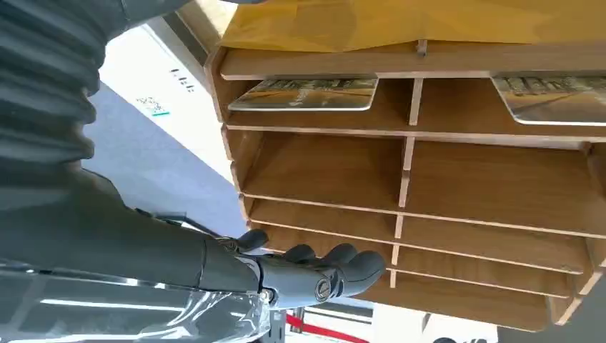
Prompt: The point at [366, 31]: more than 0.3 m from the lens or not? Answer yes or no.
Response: No.

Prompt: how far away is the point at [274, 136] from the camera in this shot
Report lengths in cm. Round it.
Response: 23 cm.

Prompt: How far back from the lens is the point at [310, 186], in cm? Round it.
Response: 20 cm.

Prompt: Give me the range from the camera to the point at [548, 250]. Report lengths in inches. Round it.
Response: 7 in.

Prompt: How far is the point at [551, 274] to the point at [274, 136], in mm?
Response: 201 mm.

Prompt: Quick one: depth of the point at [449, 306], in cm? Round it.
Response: 21 cm.

